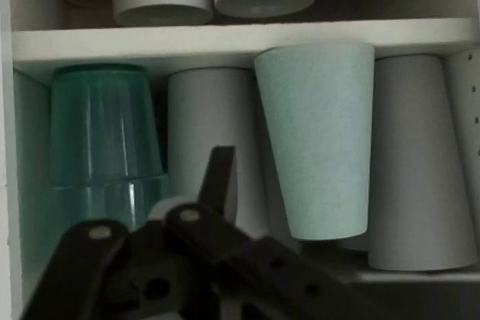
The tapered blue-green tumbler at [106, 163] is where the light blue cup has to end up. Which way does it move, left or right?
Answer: Left
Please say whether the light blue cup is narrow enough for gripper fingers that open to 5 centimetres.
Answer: No
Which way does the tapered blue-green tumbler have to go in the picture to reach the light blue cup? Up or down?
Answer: Up
